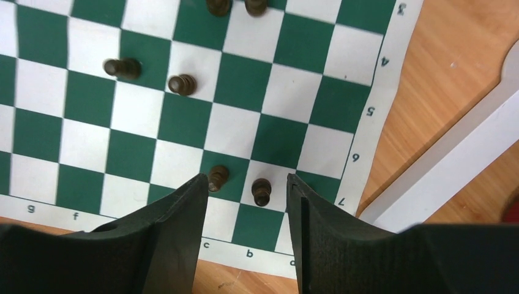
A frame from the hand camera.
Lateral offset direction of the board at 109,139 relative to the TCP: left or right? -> left
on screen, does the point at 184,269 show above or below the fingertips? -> below
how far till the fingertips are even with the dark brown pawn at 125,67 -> 0.073 meters
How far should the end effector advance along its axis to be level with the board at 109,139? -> 0.054 meters
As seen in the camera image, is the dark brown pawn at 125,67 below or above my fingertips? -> above
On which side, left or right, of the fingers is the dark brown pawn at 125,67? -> left
